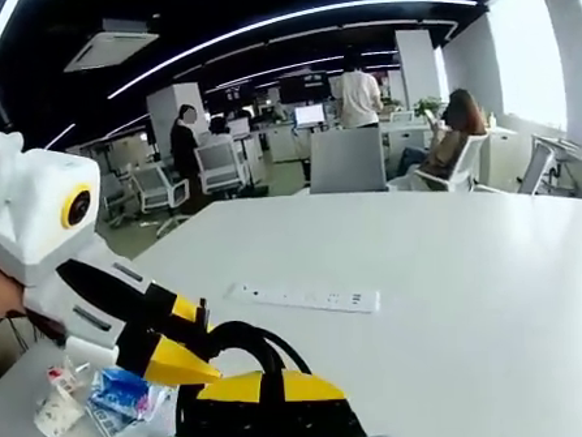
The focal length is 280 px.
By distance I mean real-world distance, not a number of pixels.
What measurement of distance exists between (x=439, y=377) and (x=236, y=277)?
1.497 feet

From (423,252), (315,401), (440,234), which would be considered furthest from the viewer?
(440,234)

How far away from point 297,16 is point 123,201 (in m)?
4.22

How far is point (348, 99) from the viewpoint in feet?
7.90

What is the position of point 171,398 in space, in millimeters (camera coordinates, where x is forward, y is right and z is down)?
(303, -168, 256)

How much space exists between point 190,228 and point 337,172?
3.217 feet

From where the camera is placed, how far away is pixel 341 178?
161.2 centimetres

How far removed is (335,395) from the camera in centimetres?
7.6

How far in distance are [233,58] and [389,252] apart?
6.18 m

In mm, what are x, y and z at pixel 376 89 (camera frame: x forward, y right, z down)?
(2373, 850, -1261)

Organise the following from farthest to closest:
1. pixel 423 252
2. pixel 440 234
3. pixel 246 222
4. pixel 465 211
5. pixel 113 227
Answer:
pixel 113 227, pixel 246 222, pixel 465 211, pixel 440 234, pixel 423 252

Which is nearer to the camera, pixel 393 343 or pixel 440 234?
pixel 393 343

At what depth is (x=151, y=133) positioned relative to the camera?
18.627 ft

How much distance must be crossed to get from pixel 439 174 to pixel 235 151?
216.7 cm

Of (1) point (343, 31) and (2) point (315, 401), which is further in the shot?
(1) point (343, 31)

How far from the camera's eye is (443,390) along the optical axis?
256mm

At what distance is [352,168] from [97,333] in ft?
5.20

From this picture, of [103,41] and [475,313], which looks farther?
[103,41]

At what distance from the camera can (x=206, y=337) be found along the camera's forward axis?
0.522ft

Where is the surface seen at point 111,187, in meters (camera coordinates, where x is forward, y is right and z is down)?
(4.177, -3.211, -0.649)

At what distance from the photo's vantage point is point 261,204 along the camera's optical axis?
104.5cm

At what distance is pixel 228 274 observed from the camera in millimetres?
611

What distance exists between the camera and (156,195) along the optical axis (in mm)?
2929
